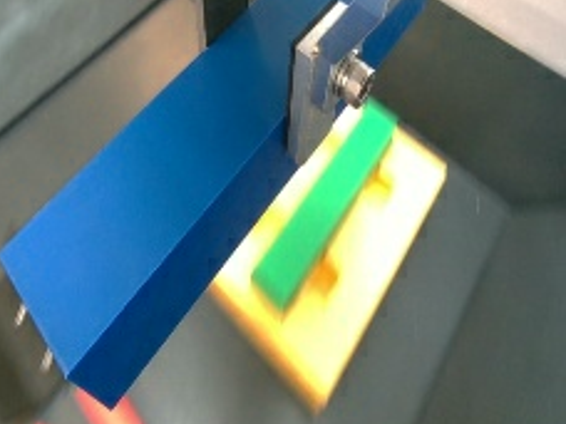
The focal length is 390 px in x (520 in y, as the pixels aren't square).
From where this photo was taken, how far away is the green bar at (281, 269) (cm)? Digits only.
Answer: 34.5
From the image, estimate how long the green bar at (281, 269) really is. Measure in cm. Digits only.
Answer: 20.3
